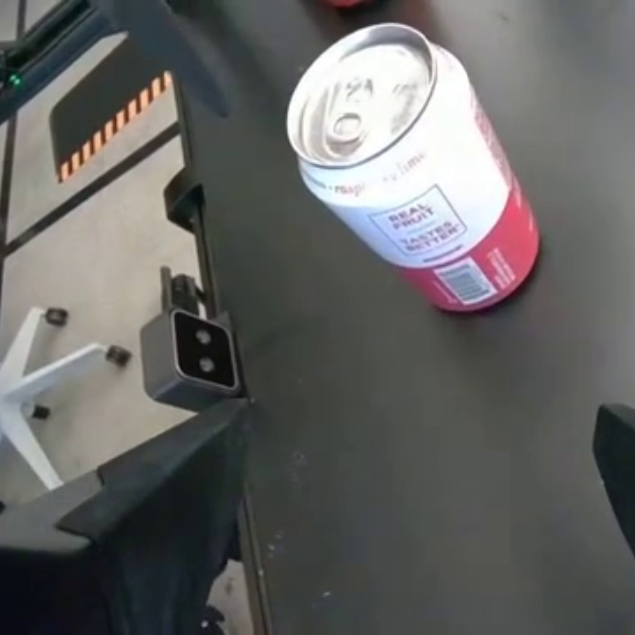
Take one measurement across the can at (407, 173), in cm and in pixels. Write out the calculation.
Real size ≈ 12.6 cm
Edge pixels: (343, 39), (473, 311)
Size in the image = sqrt((473 - 343)^2 + (311 - 39)^2) = 301 px
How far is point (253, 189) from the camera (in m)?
0.383
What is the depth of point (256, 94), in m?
0.418
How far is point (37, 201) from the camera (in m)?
2.266
